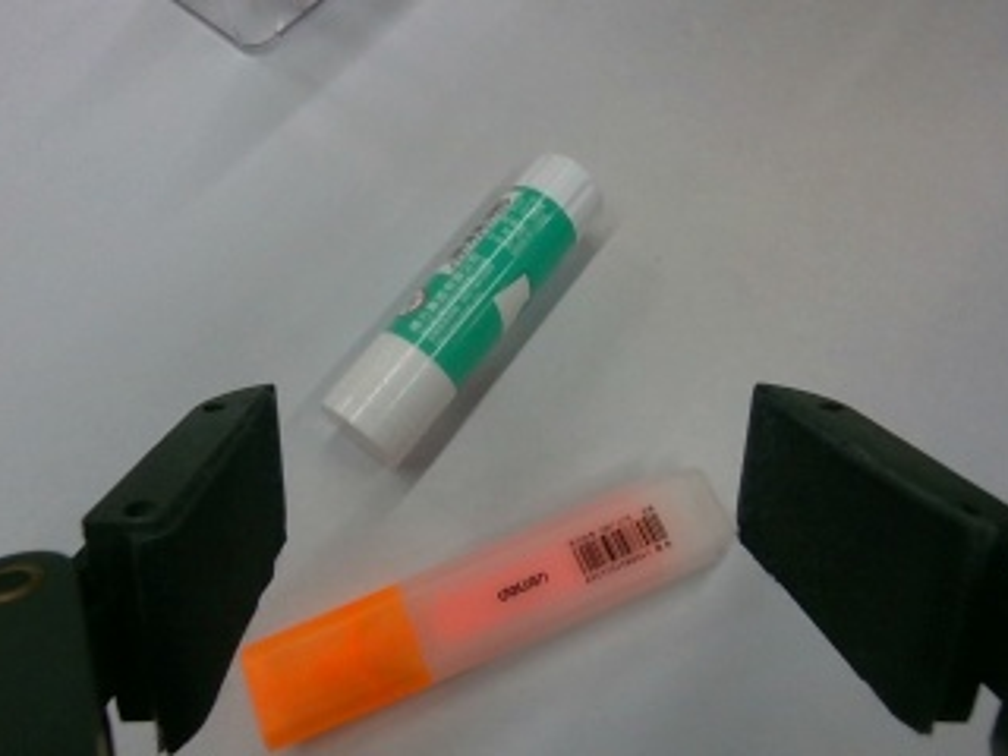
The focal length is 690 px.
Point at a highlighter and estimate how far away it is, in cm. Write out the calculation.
Pixel: (483, 606)
Edges: (253, 703), (717, 506)
Apparent size = √((717 − 253)² + (703 − 506)²) = 504 px
True size ≈ 11.7 cm
Distance = focal length × true size / apparent size = 690 × 11.7 / 504 = 16.0 cm
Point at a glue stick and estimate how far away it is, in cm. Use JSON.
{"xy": [467, 297], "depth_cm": 17.5}
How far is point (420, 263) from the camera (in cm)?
20.7
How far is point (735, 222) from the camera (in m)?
0.210
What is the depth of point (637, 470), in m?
0.183
